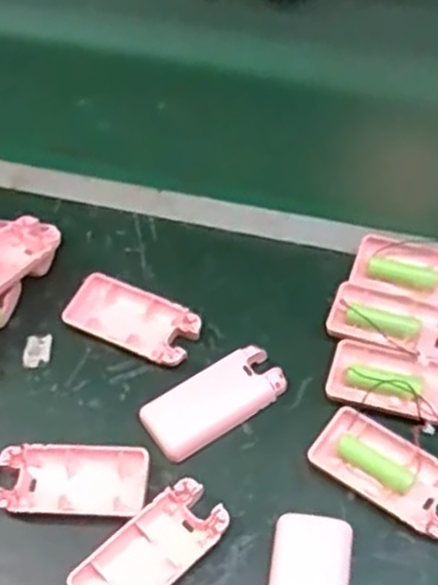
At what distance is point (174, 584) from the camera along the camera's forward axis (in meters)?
0.399

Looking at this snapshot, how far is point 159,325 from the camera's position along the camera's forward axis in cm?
51.1

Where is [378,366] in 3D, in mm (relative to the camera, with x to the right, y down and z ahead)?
(105, 49, 471)

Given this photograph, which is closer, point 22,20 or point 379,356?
point 379,356

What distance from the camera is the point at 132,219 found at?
0.580 metres

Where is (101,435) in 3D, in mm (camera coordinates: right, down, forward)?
(-78, 94, 465)

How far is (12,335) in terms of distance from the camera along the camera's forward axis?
20.58 inches

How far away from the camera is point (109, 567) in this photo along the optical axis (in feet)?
1.318

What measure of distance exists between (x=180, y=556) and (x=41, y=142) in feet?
1.388

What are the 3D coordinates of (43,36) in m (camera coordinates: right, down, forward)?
(-0.182, -0.263, 0.784)

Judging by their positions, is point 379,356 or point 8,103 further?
point 8,103

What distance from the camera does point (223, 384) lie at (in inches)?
18.48

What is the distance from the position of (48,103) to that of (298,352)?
36.9 cm

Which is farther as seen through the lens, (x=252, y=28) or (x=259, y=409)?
(x=252, y=28)

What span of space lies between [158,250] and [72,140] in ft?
0.605

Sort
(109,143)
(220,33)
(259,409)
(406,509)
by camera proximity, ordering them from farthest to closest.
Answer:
(220,33) → (109,143) → (259,409) → (406,509)

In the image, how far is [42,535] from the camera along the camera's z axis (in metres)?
0.424

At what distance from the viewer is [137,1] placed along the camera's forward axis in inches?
31.28

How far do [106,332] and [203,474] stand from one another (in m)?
0.131

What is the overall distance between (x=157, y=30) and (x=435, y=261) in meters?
0.412

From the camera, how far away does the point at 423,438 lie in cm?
45.1

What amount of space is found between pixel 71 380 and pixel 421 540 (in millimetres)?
253

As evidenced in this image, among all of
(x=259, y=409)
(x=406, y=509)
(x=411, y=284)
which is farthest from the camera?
(x=411, y=284)
